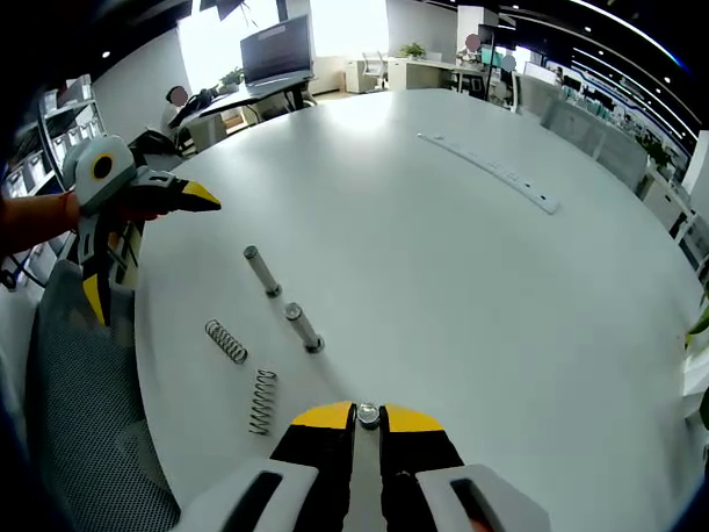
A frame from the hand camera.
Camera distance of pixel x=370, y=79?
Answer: Close to 131.7 inches.
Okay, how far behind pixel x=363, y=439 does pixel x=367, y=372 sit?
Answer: I'd say 1.3 inches.
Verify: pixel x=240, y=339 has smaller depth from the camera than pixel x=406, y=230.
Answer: Yes.
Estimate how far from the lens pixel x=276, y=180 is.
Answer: Estimated at 14.4 inches.
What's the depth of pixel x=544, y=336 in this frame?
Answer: Somewhere near 6.8 inches.
